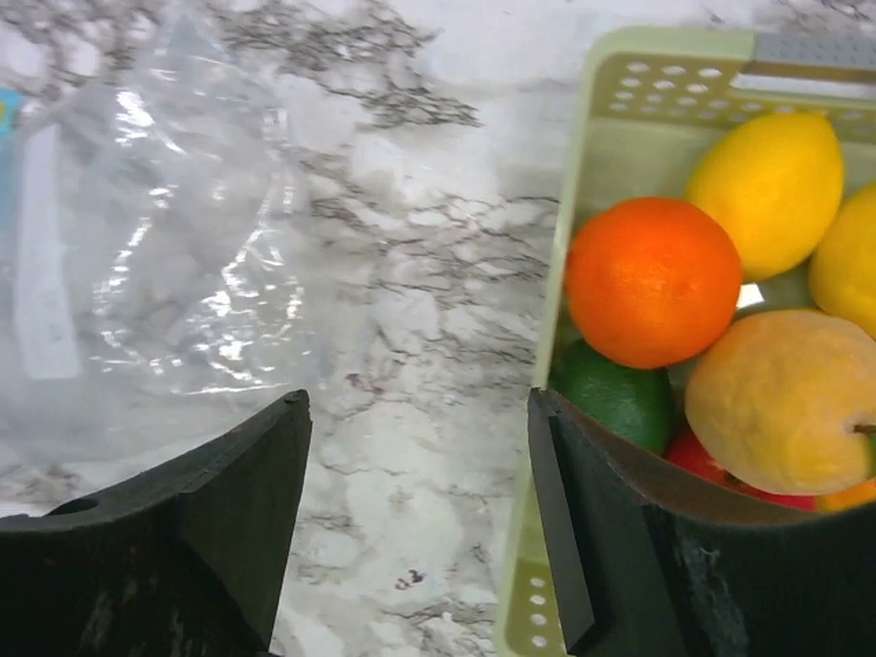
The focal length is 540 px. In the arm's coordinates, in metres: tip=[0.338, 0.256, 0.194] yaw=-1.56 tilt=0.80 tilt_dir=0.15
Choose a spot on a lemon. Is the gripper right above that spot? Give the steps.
Lemon: pixel (768, 181)
Where the gripper would land: (478, 339)
Gap right in the picture: about 0.137 m
Gap up in the picture: about 0.077 m
Picture right, in the arm's axes = (cos(yaw), sin(yaw)) = (cos(-1.56), sin(-1.56)) = (0.011, -1.000)
Picture up, in the arm's axes = (-sin(yaw), cos(yaw)) = (1.000, 0.011)
Move = gap right * picture right + gap up * picture up = 0.137 * (0.011, -1.000) + 0.077 * (1.000, 0.011) = (0.079, -0.136) m
Target = tip + move = (0.338, 0.256) + (0.079, -0.136) = (0.417, 0.120) m
Distance to move = sqrt(0.079^2 + (-0.136)^2) = 0.157 m
Lined up (within 0.02 m)? 0.157 >= 0.02, so no
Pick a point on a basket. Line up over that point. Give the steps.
Basket: pixel (664, 89)
Where the gripper would land: (478, 339)
Gap right in the picture: about 0.093 m
Gap up in the picture: about 0.122 m
Picture right, in the arm's axes = (cos(yaw), sin(yaw)) = (cos(-1.56), sin(-1.56)) = (0.011, -1.000)
Picture up, in the arm's axes = (-sin(yaw), cos(yaw)) = (1.000, 0.011)
Move = gap right * picture right + gap up * picture up = 0.093 * (0.011, -1.000) + 0.122 * (1.000, 0.011) = (0.123, -0.092) m
Target = tip + move = (0.338, 0.256) + (0.123, -0.092) = (0.461, 0.164) m
Distance to move = sqrt(0.123^2 + (-0.092)^2) = 0.154 m
Lined up before the move (within 0.02 m)? 0.154 >= 0.02, so no
